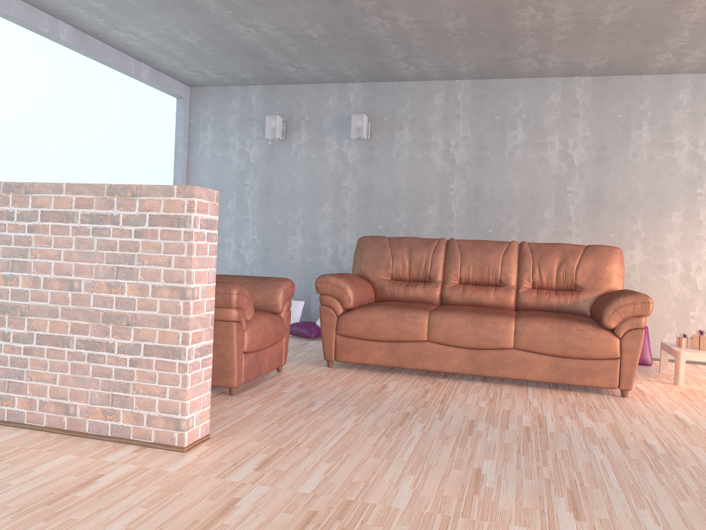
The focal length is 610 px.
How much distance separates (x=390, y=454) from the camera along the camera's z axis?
252 cm

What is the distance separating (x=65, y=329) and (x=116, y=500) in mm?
909

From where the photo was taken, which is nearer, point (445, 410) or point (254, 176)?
point (445, 410)

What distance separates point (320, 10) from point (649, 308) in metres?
2.90

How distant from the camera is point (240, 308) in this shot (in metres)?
3.35

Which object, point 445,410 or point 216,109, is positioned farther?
point 216,109

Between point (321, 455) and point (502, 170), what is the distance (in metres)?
3.88

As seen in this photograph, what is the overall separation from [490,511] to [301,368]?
237cm

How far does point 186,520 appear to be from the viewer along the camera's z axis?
1.84m

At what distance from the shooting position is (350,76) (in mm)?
5778

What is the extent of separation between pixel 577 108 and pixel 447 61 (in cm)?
127

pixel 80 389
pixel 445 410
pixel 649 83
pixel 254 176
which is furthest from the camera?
pixel 254 176

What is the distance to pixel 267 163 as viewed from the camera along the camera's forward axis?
6256 millimetres

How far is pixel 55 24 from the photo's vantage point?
15.1 feet

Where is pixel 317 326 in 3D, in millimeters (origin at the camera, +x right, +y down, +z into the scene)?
(-327, 562, 5635)

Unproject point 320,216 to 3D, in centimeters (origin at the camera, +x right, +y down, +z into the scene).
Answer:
(-32, -49, 611)

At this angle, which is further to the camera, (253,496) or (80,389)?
(80,389)

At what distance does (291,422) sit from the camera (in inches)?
115

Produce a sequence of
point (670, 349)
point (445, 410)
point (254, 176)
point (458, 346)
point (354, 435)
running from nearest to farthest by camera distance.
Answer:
point (354, 435)
point (445, 410)
point (458, 346)
point (670, 349)
point (254, 176)

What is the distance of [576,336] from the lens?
3.82 metres

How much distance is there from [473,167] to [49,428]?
4.25 m

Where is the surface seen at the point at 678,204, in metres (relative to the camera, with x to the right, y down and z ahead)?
(2.79, -0.52, 5.25)

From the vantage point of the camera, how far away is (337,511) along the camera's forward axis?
1953mm
